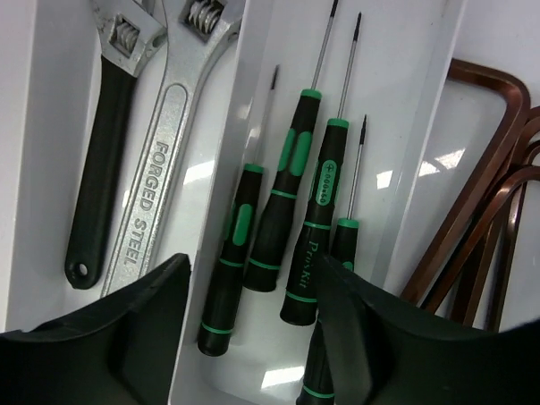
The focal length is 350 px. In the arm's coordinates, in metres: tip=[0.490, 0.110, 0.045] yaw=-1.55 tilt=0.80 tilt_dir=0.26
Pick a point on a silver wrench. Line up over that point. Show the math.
Silver wrench: at (203, 27)
Where the gripper would land: (263, 251)
Offset right in the picture ~ -0.029 m
Offset up in the picture ~ 0.111 m
Picture right, in the arm's axes = (cos(yaw), sin(yaw)) = (cos(-1.55), sin(-1.55)) = (0.021, -1.000)
Picture up, in the arm's axes = (-sin(yaw), cos(yaw)) = (1.000, 0.021)
Move = offset right * picture right + offset up * picture up = -0.029 * (0.021, -1.000) + 0.111 * (1.000, 0.021) = (0.110, 0.031) m
New position = tip + move = (0.490, 0.110) + (0.110, 0.031) = (0.600, 0.141) m
Distance to move = sqrt(0.110**2 + 0.031**2) = 0.114 m
Lined up to begin with (within 0.02 m)? 0.114 >= 0.02, so no
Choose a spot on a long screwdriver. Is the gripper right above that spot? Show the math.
Long screwdriver: at (300, 303)
Where the gripper would land: (263, 251)
Offset right in the picture ~ 0.019 m
Offset up in the picture ~ -0.023 m
Picture right, in the arm's axes = (cos(yaw), sin(yaw)) = (cos(-1.55), sin(-1.55)) = (0.021, -1.000)
Picture up, in the arm's axes = (-sin(yaw), cos(yaw)) = (1.000, 0.021)
Move = offset right * picture right + offset up * picture up = 0.019 * (0.021, -1.000) + (-0.023) * (1.000, 0.021) = (-0.023, -0.019) m
New position = tip + move = (0.490, 0.110) + (-0.023, -0.019) = (0.467, 0.091) m
Distance to move = sqrt((-0.023)**2 + (-0.019)**2) = 0.030 m
Lined up (within 0.02 m)? 0.030 >= 0.02, so no
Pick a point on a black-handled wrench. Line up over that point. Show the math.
Black-handled wrench: at (131, 35)
Where the gripper would land: (263, 251)
Offset right in the picture ~ -0.070 m
Offset up in the picture ~ 0.111 m
Picture right, in the arm's axes = (cos(yaw), sin(yaw)) = (cos(-1.55), sin(-1.55)) = (0.021, -1.000)
Picture up, in the arm's axes = (-sin(yaw), cos(yaw)) = (1.000, 0.021)
Move = offset right * picture right + offset up * picture up = -0.070 * (0.021, -1.000) + 0.111 * (1.000, 0.021) = (0.110, 0.072) m
New position = tip + move = (0.490, 0.110) + (0.110, 0.072) = (0.600, 0.182) m
Distance to move = sqrt(0.110**2 + 0.072**2) = 0.131 m
Lined up to begin with (within 0.02 m)? 0.131 >= 0.02, so no
